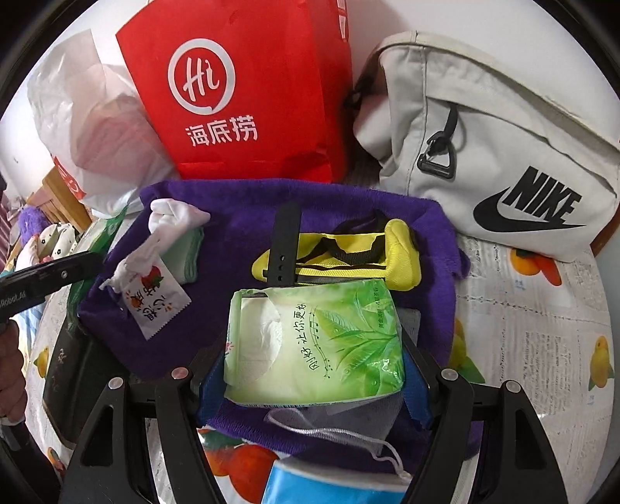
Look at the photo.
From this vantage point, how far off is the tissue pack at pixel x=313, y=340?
I'd say 0.094 m.
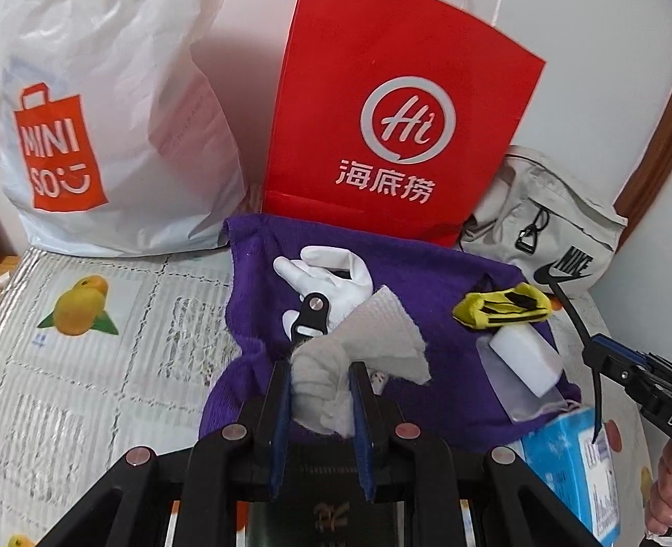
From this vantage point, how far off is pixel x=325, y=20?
I'd say 0.184 m.
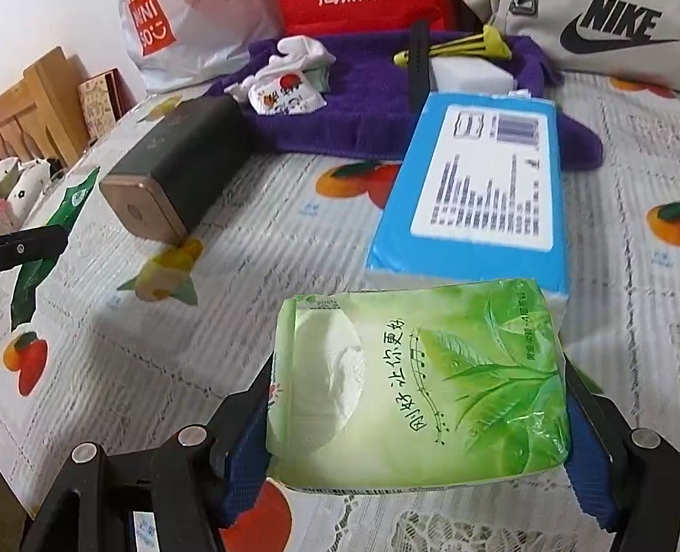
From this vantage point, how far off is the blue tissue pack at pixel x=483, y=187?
I'd say 0.183 m.
